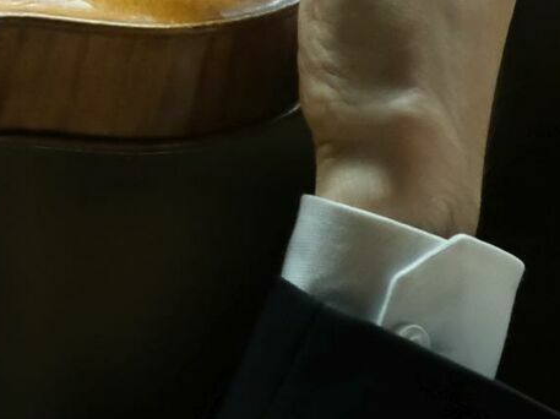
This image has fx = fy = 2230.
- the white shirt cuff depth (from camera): 55.4 cm
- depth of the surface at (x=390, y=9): 56.2 cm
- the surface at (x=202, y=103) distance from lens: 59.9 cm
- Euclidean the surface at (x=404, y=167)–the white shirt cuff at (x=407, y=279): 2.8 cm
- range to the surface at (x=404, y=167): 56.2 cm
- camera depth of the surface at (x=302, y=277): 55.6 cm
